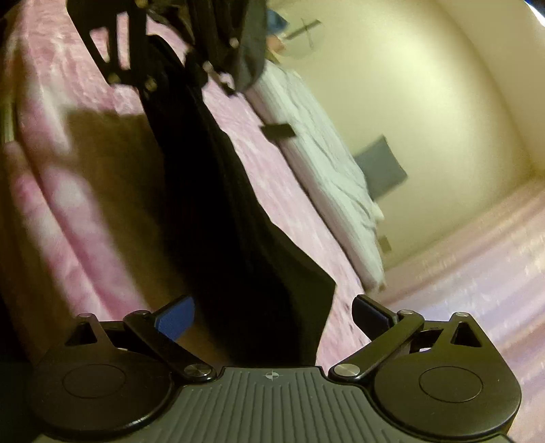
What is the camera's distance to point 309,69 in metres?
1.988

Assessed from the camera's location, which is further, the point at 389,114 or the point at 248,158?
the point at 389,114

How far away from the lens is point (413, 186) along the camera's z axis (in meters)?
2.077

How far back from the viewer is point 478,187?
1.835m

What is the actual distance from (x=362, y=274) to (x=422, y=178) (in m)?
1.608

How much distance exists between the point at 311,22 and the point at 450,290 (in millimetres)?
2602

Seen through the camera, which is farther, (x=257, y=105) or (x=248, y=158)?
(x=257, y=105)

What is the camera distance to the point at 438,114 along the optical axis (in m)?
1.782

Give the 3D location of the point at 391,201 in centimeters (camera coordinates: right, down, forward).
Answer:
(113.8, -31.9, 217.7)

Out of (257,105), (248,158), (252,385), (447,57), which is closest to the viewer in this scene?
(252,385)

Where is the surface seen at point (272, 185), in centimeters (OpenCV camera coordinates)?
(0.9, -12.9, 65.3)

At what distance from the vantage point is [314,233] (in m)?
0.768

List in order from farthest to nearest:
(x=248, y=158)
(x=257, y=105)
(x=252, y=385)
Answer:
1. (x=257, y=105)
2. (x=248, y=158)
3. (x=252, y=385)

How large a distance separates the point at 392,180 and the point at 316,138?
1.101 meters

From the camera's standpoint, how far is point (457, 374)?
0.147 feet

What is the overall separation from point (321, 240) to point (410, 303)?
3.877 ft

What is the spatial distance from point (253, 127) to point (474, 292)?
5.074 feet

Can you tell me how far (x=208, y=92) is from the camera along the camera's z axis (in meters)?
0.608

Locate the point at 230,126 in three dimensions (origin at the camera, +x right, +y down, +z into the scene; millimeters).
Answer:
(-99, -277, 605)

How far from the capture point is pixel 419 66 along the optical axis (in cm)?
168.8

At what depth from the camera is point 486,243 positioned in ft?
4.686

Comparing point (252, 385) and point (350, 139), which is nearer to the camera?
point (252, 385)

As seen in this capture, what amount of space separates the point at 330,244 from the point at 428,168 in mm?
1799
